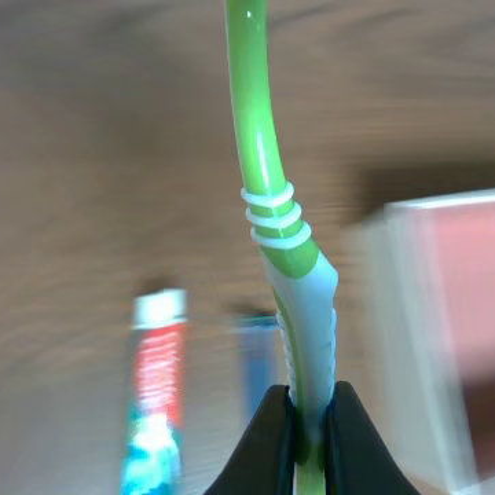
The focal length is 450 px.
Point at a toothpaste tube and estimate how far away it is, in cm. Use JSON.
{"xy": [150, 444], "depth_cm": 30.0}
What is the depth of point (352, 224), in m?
0.38
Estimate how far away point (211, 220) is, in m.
0.35
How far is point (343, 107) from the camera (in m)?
0.40
